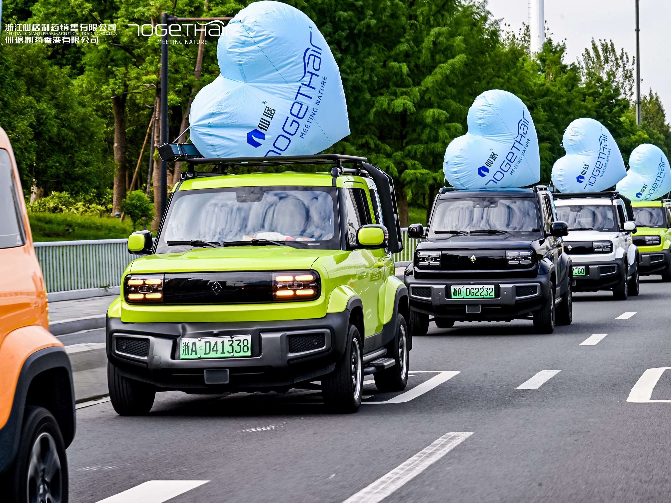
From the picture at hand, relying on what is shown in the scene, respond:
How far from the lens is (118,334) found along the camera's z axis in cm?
851

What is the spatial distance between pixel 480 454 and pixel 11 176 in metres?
3.45

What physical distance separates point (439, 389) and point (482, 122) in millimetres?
9432

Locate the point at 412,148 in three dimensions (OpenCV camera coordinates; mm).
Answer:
(3189, -4254, 46881)

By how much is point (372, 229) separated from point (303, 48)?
4.27 m

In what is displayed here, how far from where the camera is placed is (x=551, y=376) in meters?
11.2

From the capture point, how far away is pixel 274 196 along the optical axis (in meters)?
9.36

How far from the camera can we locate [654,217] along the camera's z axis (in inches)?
1127

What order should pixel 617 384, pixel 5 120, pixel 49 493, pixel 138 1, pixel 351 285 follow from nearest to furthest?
pixel 49 493 → pixel 351 285 → pixel 617 384 → pixel 5 120 → pixel 138 1

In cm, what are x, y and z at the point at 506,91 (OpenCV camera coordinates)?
(297, -278, 1977)

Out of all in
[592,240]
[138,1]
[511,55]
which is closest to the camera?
[592,240]

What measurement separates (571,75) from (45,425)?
7426cm

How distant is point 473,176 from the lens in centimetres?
1831

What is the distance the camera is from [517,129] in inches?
751

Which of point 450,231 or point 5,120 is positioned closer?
point 450,231

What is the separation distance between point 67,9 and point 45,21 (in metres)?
1.07

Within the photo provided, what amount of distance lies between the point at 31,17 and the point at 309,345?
4694 cm

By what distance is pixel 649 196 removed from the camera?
114 ft

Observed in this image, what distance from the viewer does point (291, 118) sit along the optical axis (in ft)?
40.5

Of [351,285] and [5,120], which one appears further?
[5,120]

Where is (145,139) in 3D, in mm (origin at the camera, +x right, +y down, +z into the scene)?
(-11499, -6752, 68380)

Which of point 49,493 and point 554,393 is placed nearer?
point 49,493

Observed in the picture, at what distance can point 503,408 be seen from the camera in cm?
915
